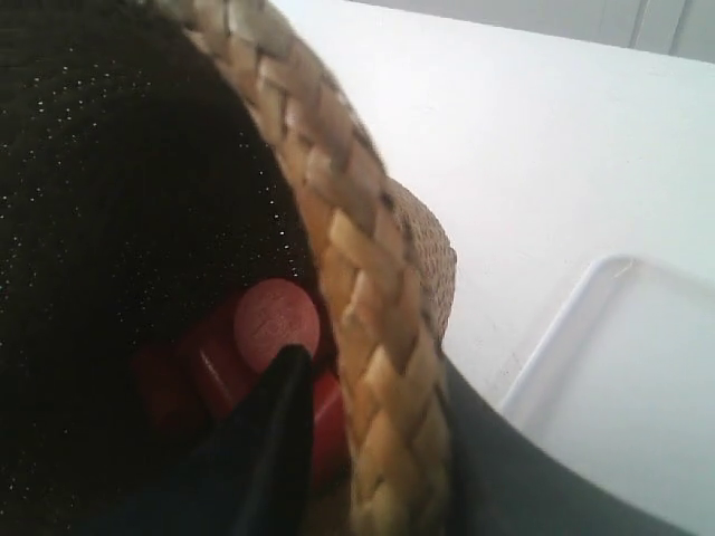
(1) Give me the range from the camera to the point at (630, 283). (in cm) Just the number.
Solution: 39.8
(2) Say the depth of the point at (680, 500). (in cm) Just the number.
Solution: 31.2
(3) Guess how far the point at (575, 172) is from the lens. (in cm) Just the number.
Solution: 46.6
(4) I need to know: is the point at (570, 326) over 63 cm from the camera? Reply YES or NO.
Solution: NO.
